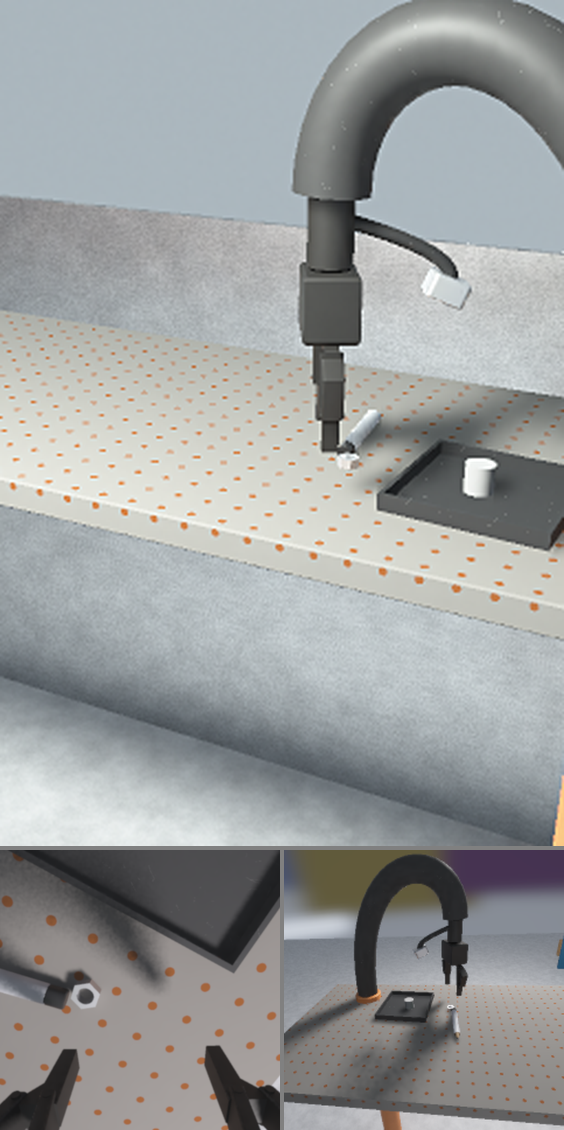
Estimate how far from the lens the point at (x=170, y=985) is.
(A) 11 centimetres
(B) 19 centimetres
(B)
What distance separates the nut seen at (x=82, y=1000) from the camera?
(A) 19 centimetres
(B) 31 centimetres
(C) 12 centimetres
(A)
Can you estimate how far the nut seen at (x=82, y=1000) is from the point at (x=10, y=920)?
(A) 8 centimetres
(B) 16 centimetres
(A)
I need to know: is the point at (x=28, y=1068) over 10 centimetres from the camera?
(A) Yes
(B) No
(A)
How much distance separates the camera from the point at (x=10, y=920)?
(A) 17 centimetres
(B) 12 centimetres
(A)
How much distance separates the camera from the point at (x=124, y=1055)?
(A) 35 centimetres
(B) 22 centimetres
(B)
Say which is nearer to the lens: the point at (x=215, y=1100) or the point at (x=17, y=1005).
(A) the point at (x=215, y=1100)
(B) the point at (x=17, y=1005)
(B)
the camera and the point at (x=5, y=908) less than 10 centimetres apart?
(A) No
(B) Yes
(A)
